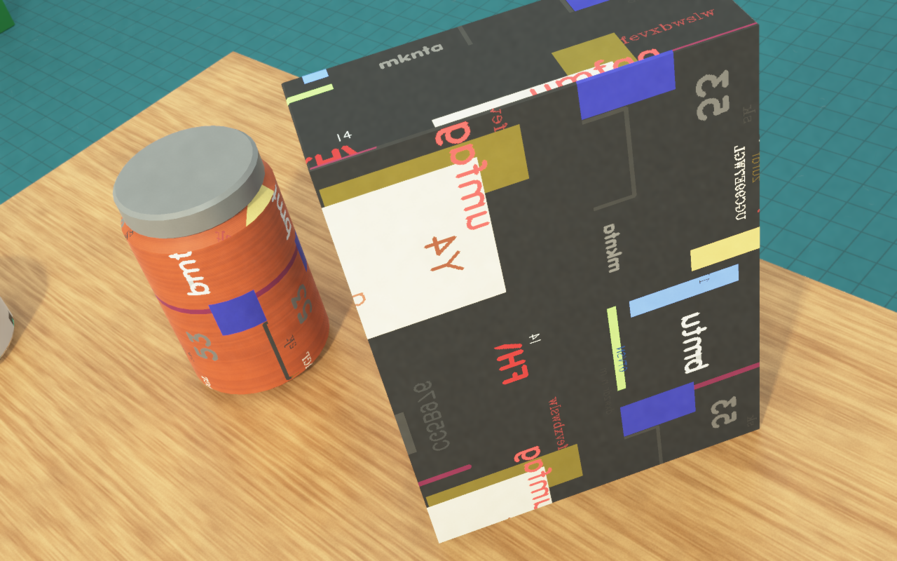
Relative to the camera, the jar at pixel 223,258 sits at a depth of 52.3 centimeters.
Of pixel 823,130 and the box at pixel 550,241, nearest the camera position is the box at pixel 550,241.
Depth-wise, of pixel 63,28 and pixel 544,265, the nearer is pixel 544,265.
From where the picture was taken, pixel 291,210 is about 70.6 centimeters away.
